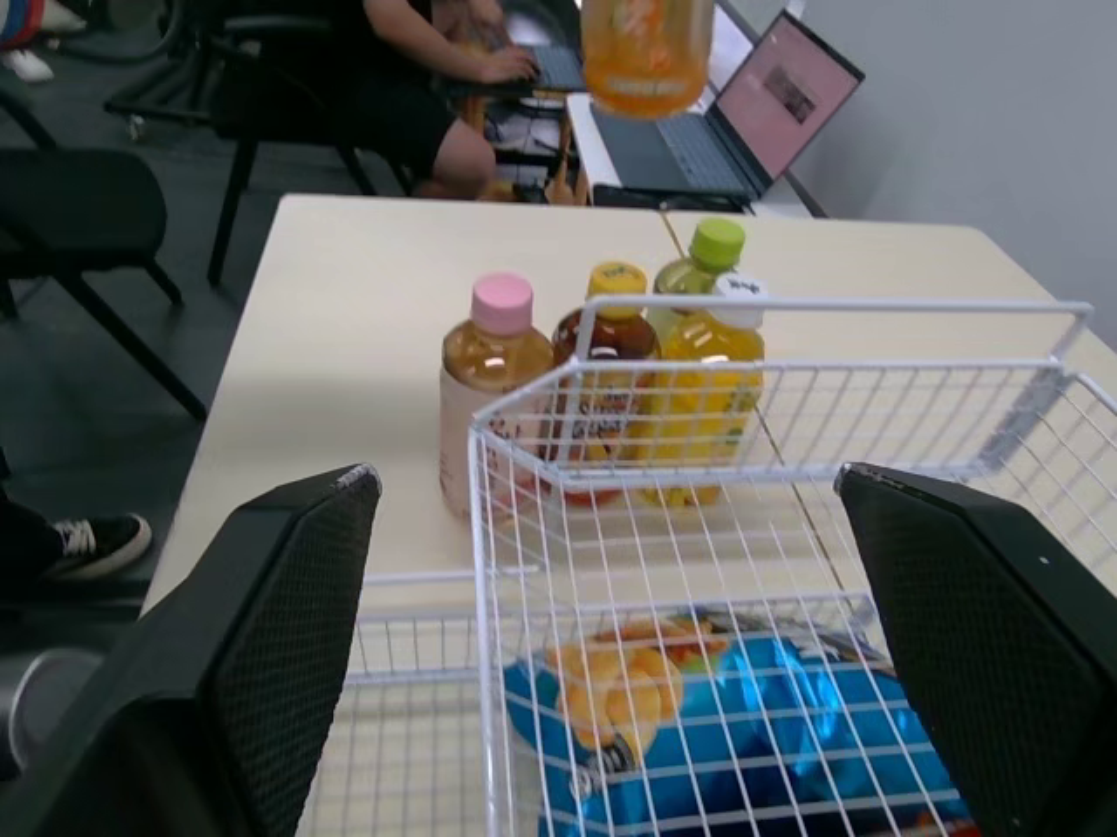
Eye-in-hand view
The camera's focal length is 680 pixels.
Q: With the camera at the origin and axes x right, y down, z forward, what are the coordinates of the yellow bottle in inches?
A: (2.8, -0.3, 13.5)
Q: I need the 3D location of the laptop in the camera's coordinate frame (x right, y down, z forward). What is it in inches?
A: (16.4, -23.8, 46.7)
